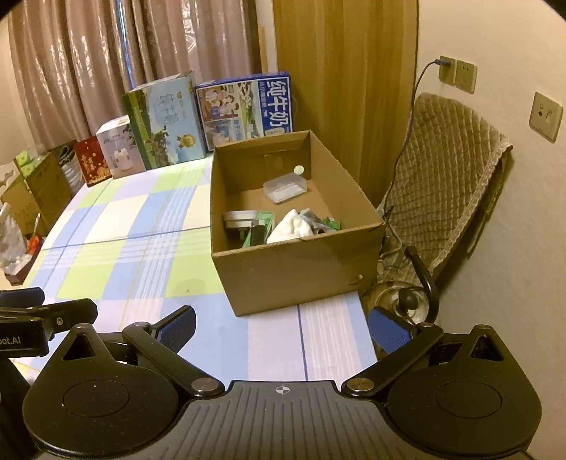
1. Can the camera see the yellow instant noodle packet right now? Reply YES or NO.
NO
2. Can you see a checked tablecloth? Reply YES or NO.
YES
